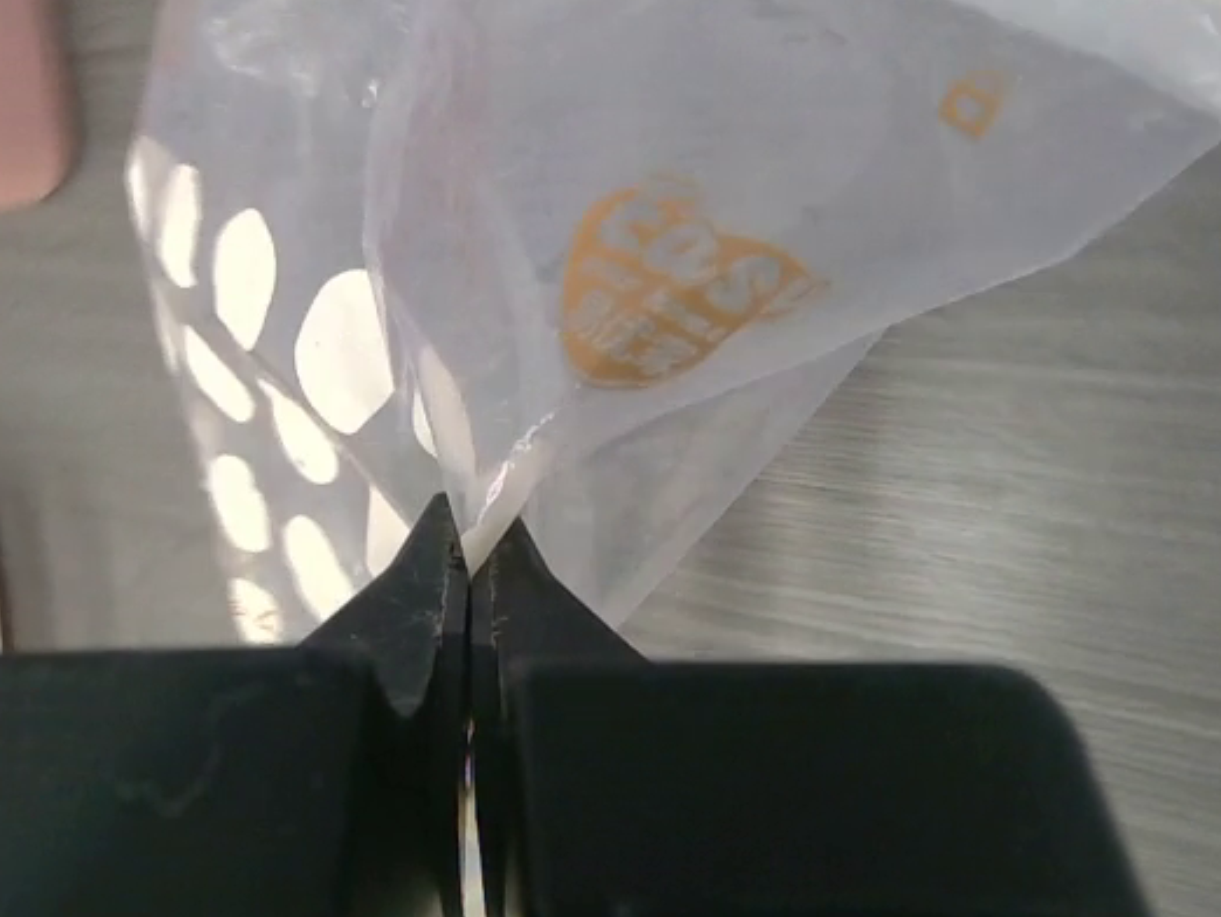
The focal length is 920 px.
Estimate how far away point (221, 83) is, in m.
0.325
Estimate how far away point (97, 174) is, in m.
0.363
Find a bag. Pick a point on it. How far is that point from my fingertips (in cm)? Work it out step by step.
Where the fingertips would meet: at (475, 517), depth ≈ 14.9 cm
Bag: at (548, 160), depth ≈ 25.2 cm
Ahead = object depth - fingertip depth = 25.2 - 14.9 = 10.3 cm
Right of the fingertips ≈ 1.8 cm
Down from the fingertips ≈ -8.6 cm
Total distance = sqrt(ahead^2 + right^2 + down^2) = sqrt(10.3^2 + 1.8^2 + (-8.6)^2) = 13.5 cm
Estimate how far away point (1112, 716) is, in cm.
24.2
